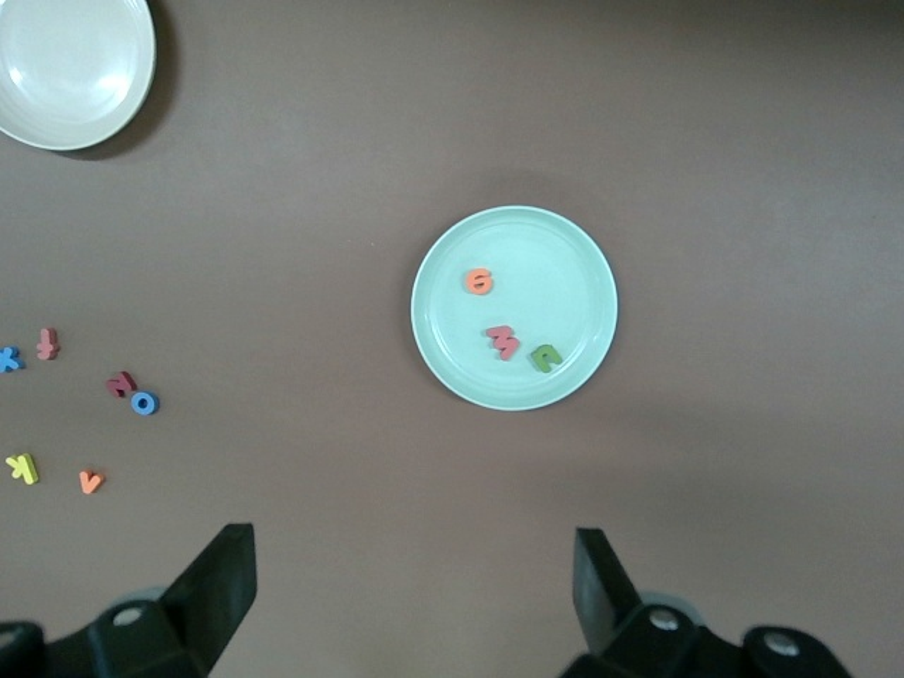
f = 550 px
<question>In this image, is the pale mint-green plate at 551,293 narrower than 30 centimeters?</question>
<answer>yes</answer>
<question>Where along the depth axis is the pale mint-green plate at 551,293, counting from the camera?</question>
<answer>Around 0.541 meters.</answer>
